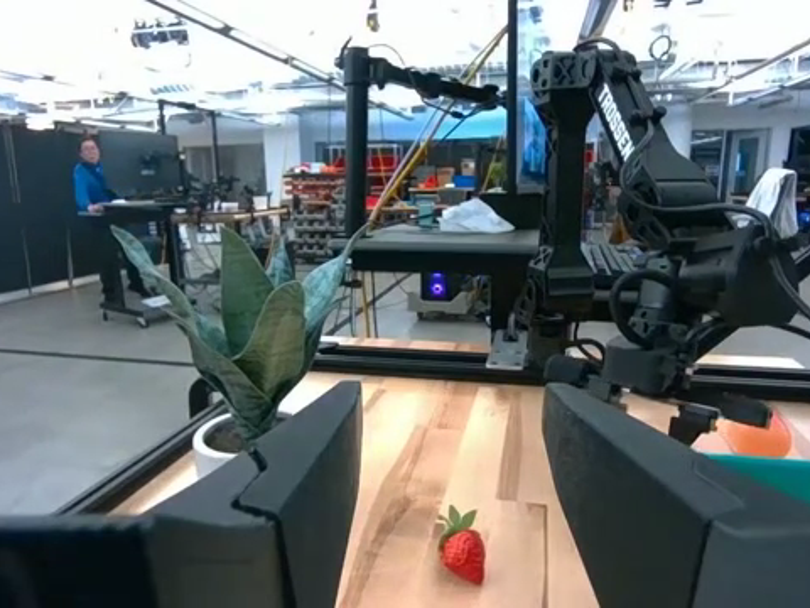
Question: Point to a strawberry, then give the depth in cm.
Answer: <461, 549>, 35.4cm

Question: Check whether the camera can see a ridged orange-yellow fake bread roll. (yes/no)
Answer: No.

